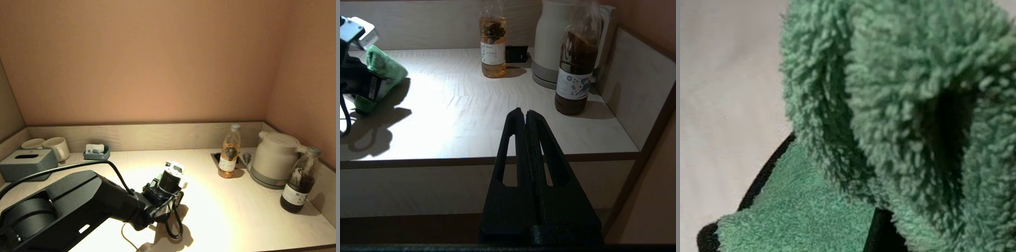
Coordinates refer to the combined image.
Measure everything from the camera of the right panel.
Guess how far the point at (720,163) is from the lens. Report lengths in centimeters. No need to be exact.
23 cm

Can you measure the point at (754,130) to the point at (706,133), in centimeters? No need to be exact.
3 cm

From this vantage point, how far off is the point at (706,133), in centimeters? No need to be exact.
24 cm

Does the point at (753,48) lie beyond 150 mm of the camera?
yes

